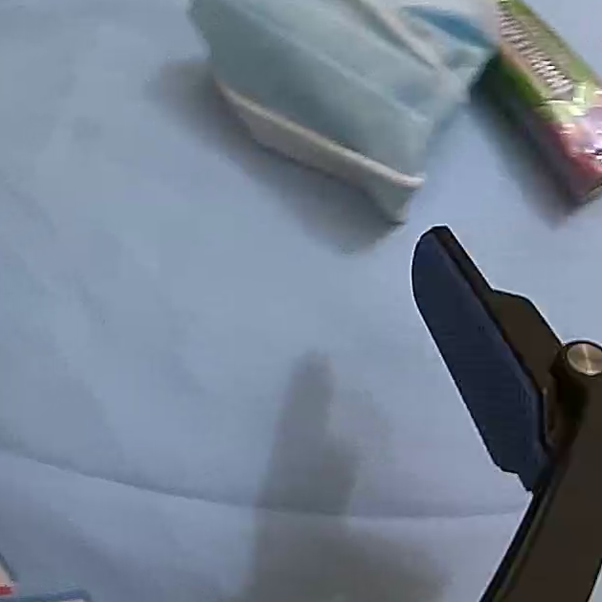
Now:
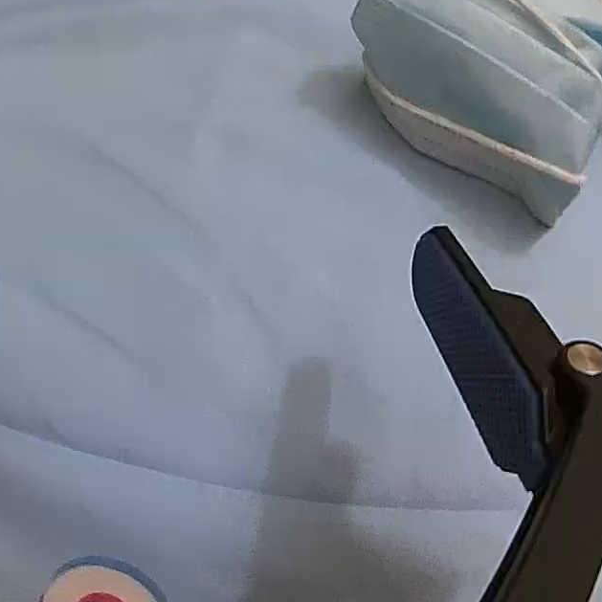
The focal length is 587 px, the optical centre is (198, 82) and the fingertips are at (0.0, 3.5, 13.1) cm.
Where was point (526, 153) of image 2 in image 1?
[356, 152]
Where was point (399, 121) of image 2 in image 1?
[243, 115]
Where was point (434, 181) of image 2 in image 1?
[277, 177]
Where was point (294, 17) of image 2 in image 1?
[154, 9]
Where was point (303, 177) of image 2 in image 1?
[144, 175]
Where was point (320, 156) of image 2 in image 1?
[162, 153]
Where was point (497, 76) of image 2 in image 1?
[323, 71]
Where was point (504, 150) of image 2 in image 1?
[335, 148]
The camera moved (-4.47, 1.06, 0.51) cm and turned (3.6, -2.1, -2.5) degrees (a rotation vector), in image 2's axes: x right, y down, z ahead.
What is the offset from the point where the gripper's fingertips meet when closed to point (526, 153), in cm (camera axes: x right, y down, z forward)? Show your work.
Same point in image 1: (356, 152)
Lens distortion: too large to triangulate
Depth ≈ 14.5 cm
Right of the camera ≈ 9.2 cm
Down from the camera ≈ 2.0 cm
From the fingertips = (right, down, depth) − fingertips = (9.2, 2.0, 14.5) − (0.0, 3.5, 13.1) = (9.2, -1.5, 1.4) cm
Would the fingertips close on that exact spot? no
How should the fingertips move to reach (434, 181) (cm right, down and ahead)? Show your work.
Same point in image 1: (277, 177)
Lens distortion: too large to triangulate
Depth ≈ 17.1 cm
Right of the camera ≈ 7.3 cm
Down from the camera ≈ 3.1 cm
From the fingertips = (right, down, depth) − fingertips = (7.3, 3.1, 17.1) − (0.0, 3.5, 13.1) = (7.3, -0.4, 4.0) cm
Would the fingertips close on that exact spot? no
